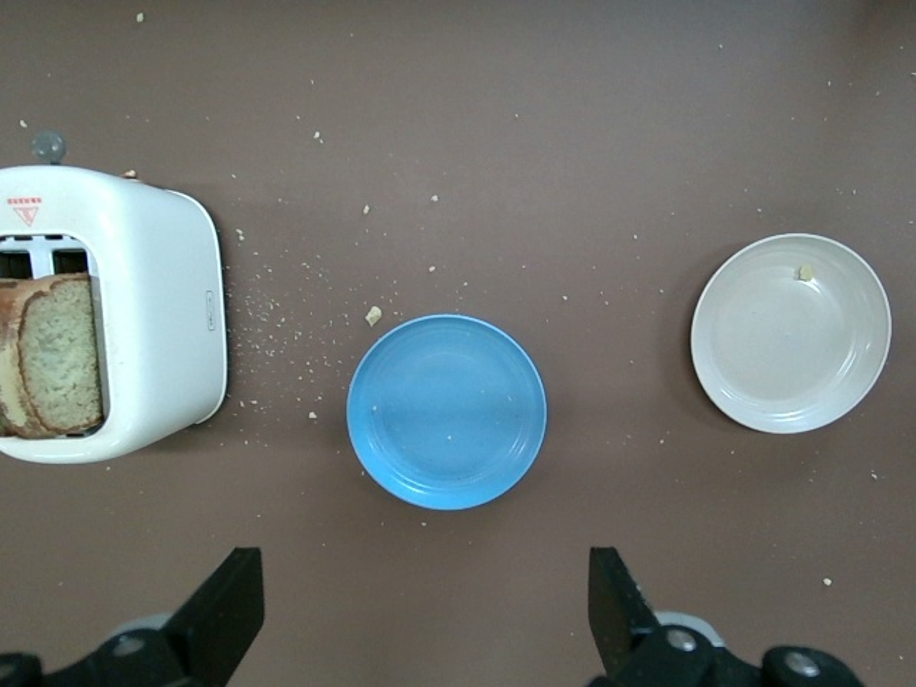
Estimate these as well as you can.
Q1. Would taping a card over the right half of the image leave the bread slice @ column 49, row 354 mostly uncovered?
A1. yes

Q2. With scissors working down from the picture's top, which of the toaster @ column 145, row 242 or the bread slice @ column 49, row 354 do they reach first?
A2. the toaster

